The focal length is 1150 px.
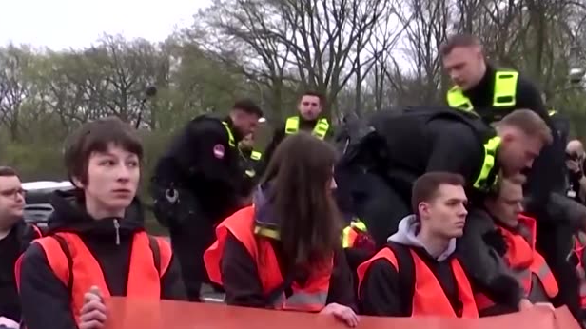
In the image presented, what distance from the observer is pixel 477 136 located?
544 centimetres

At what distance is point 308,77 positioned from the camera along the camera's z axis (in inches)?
1696

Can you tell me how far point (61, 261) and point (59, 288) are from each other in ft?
0.27

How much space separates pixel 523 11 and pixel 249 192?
28442mm

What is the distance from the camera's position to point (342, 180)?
237 inches

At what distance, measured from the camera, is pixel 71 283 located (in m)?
3.49

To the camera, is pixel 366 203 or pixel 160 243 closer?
pixel 160 243

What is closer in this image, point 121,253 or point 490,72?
point 121,253

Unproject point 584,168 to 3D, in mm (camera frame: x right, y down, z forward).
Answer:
(2357, 31, 9243)

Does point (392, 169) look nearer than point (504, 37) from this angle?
Yes

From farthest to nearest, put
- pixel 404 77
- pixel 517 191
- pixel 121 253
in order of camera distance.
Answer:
pixel 404 77 → pixel 517 191 → pixel 121 253

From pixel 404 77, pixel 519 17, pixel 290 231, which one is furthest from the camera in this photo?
pixel 404 77

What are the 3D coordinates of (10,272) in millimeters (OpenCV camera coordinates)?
(-1627, 626, 6746)

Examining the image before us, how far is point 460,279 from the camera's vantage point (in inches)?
192

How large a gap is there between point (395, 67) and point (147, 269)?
4035 centimetres

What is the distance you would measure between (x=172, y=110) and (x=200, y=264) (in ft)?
122

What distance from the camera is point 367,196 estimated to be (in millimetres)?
5922

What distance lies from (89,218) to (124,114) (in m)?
45.4

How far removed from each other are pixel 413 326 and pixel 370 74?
130 ft

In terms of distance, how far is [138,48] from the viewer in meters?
49.3

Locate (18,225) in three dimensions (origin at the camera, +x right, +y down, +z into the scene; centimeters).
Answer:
(-158, 36, 676)

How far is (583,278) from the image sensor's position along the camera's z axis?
668 cm

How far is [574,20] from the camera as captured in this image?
3597 centimetres
